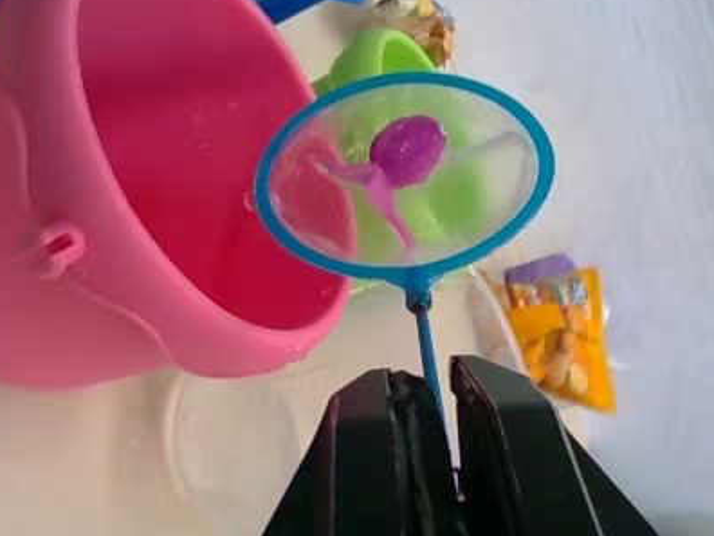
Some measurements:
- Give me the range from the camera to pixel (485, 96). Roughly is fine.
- 19 cm
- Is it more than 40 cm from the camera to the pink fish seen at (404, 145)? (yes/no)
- no
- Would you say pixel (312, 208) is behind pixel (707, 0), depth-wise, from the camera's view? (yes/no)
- no
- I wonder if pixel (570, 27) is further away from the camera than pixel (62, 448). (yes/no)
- yes
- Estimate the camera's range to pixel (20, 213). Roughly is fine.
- 15 cm
